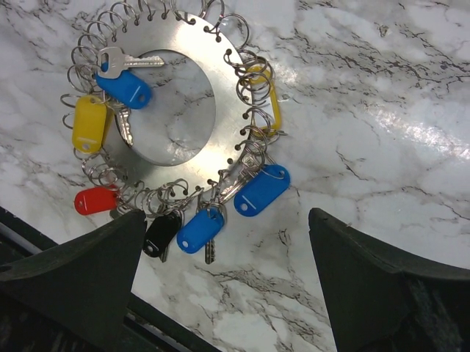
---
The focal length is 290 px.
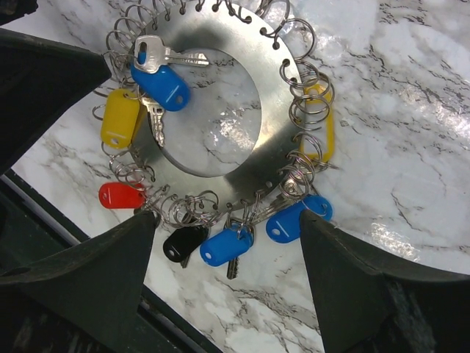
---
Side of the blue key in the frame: left.
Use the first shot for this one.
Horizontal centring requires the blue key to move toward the right.
